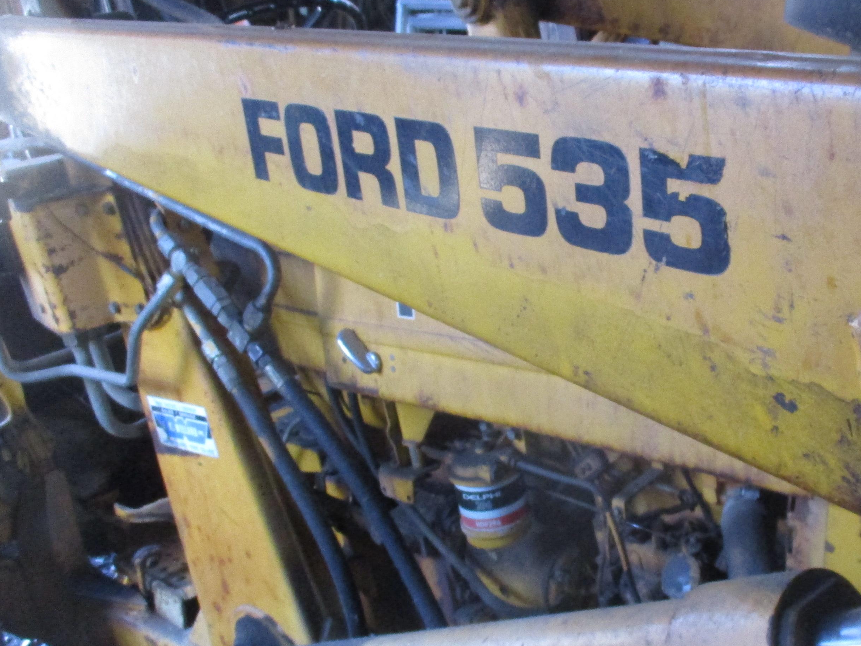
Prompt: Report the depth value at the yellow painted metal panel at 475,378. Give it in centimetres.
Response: 162.7

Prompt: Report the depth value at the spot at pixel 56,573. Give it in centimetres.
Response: 214.1

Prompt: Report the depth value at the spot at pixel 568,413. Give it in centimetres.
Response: 156.0

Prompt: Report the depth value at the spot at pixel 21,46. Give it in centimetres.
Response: 153.3

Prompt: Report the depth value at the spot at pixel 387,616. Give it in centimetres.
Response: 201.6

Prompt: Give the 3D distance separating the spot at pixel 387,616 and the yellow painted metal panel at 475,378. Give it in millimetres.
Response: 565

